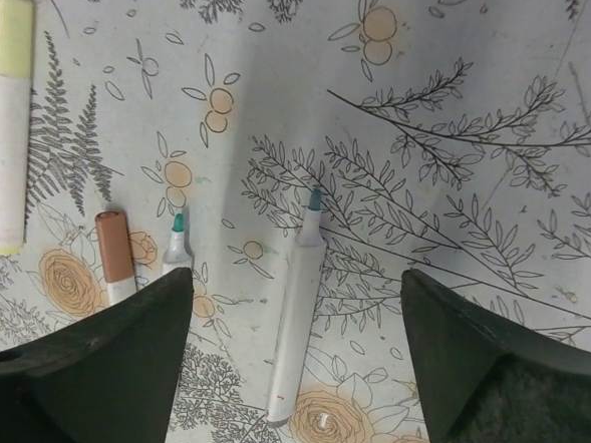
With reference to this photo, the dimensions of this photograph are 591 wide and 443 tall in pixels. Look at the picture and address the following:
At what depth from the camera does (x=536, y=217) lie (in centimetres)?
13.4

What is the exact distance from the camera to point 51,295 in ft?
0.760

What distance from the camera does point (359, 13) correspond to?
13.2cm

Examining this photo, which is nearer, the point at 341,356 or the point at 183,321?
the point at 183,321

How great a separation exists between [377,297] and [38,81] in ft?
0.548

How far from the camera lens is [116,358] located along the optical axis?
0.088 meters

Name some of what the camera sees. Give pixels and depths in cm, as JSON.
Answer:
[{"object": "yellow cap", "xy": [12, 32], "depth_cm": 17.1}, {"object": "brown cap", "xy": [112, 244], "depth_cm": 19.1}, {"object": "uncapped green-tipped pen", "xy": [175, 244], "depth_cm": 18.0}]

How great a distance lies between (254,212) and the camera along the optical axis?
169 millimetres

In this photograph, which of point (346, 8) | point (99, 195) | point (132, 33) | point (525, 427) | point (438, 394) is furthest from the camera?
point (99, 195)

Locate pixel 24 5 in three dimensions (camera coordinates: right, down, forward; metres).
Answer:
(-0.106, -0.085, 0.170)

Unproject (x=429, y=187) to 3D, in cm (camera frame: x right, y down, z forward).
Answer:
(4.4, -1.1, 14.3)

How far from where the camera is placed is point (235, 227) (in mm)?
175

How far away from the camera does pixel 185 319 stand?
0.139 meters

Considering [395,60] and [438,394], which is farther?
[395,60]

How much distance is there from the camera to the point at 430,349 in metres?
0.115

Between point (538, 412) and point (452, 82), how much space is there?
0.097 metres

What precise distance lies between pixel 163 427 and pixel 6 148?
0.147 m

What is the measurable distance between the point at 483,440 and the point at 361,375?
0.098m
